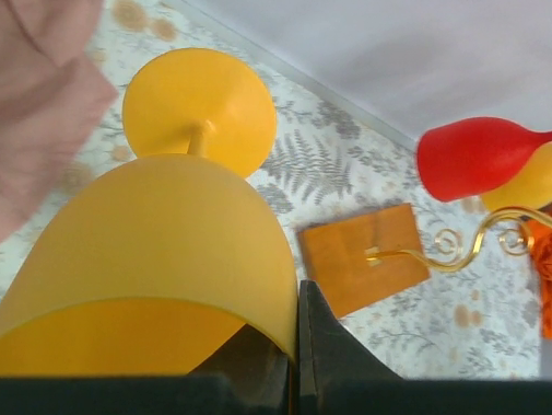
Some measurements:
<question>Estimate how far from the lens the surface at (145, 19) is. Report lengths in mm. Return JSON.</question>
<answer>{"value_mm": 554}</answer>
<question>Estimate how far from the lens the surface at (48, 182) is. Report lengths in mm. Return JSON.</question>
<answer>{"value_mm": 461}</answer>
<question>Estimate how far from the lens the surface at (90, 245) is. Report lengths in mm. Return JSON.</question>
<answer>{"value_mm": 98}</answer>
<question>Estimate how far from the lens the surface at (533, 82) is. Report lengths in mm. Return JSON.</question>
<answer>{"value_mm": 597}</answer>
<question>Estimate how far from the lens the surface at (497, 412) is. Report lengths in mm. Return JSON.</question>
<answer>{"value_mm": 30}</answer>
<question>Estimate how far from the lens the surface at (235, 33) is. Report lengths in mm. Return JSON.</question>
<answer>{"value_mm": 619}</answer>
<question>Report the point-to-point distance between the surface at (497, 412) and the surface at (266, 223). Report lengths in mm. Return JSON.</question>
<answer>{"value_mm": 95}</answer>
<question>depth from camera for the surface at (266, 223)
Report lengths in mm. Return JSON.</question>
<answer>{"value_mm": 123}</answer>
